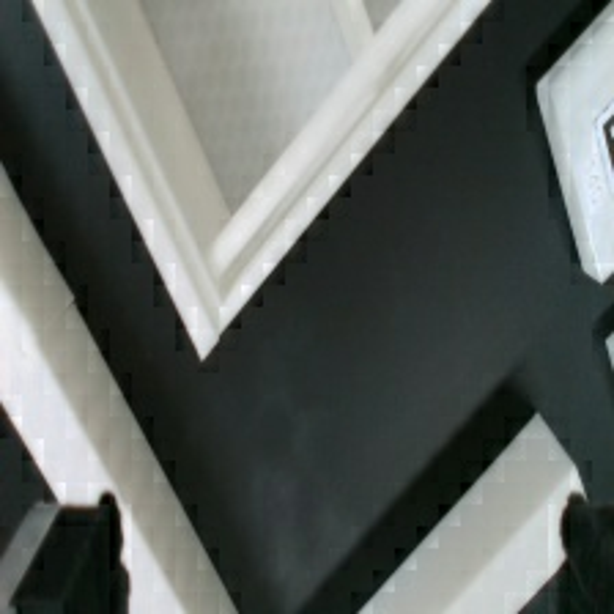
**is pixel [566, 26] closer than 30 cm to the camera
(yes/no)**
Yes

**Is it more than 9 cm from the camera to pixel [516, 371]? (yes/no)**
Yes

**What's the depth of pixel [335, 102] in this frame? A rough figure will do.**
13 cm

**Measure how much further back pixel [182, 409] is relative to pixel [215, 34]. A rough figure will do.**
3 cm

**From this vantage point, how far off is pixel [237, 363]? A rough figure will do.**
20 cm

**What depth does the camera see pixel [26, 253] at? A rough figure will do.**
17 cm

